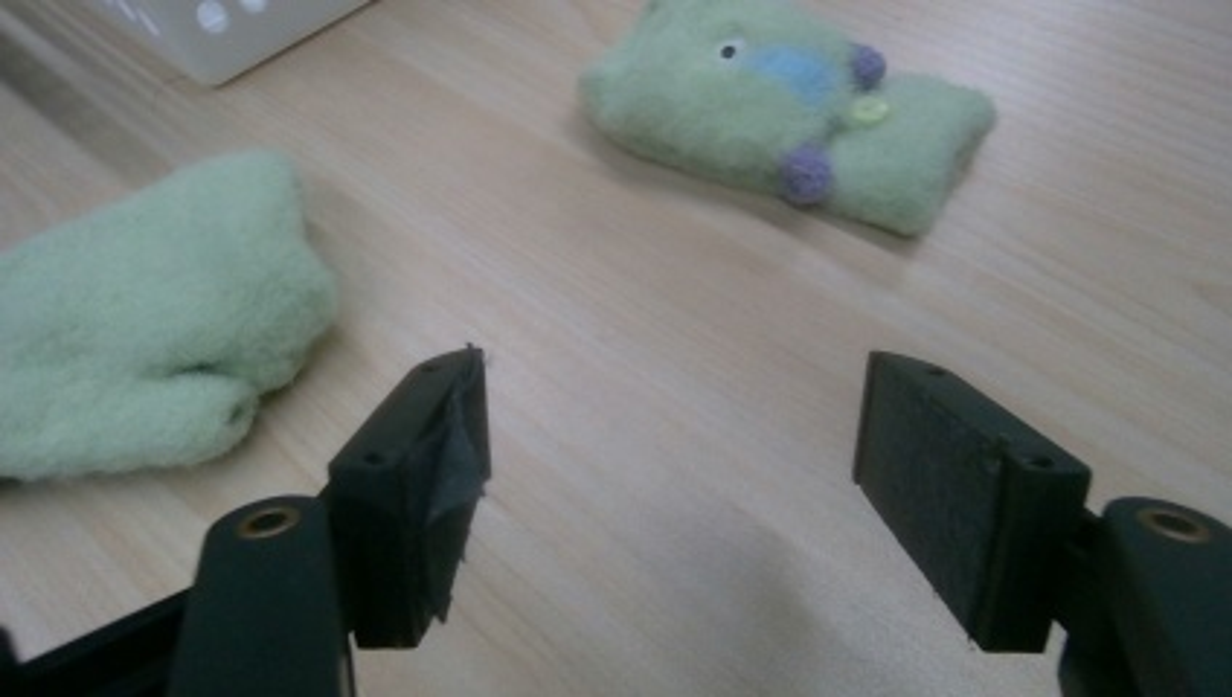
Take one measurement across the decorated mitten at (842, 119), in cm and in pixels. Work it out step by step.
Physical span ~ 11.3 cm
Endpoints: (611, 48), (969, 158)
Span in pixels = sqrt((969 - 611)**2 + (158 - 48)**2) = 375 px
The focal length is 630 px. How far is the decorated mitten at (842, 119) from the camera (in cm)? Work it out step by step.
Depth = focal length * physical span / span in pixels = 630 * 11.3 / 375 = 19.0 cm
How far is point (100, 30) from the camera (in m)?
0.24
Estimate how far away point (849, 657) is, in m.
0.12
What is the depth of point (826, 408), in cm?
14.9
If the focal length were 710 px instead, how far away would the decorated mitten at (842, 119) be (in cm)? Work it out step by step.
Depth = focal length * physical span / span in pixels = 710 * 11.3 / 375 = 21.4 cm
